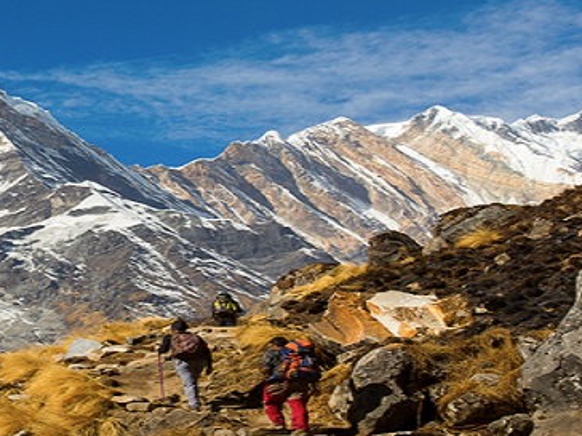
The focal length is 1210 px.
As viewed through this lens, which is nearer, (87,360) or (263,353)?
(263,353)

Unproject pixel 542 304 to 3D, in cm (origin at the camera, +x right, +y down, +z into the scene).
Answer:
(350, 123, 1900)

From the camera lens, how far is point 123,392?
20316 millimetres

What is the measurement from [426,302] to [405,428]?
5.05 meters

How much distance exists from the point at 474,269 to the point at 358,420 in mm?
7322

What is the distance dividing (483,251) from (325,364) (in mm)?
5811

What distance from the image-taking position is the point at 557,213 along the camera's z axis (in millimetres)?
25212

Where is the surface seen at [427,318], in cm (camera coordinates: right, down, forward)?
(202, 156, 2001)

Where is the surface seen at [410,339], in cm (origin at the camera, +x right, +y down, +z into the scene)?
(170, 183, 1944)

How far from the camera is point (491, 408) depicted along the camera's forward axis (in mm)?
15265

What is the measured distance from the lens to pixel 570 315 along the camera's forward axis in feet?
51.2

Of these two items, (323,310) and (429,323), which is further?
(323,310)

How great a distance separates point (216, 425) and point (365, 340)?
4817mm

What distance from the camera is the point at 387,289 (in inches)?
900

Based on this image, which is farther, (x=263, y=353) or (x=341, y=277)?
(x=341, y=277)

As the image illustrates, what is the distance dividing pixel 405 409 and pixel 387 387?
35 centimetres

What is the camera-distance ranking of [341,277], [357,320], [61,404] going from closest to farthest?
[61,404] → [357,320] → [341,277]

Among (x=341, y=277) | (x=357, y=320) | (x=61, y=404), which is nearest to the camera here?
(x=61, y=404)

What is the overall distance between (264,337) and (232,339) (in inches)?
40.0

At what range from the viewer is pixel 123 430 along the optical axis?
16815 millimetres

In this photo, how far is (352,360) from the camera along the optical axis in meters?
18.4

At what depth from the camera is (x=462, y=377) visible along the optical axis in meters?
16.2

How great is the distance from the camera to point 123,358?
2295 centimetres
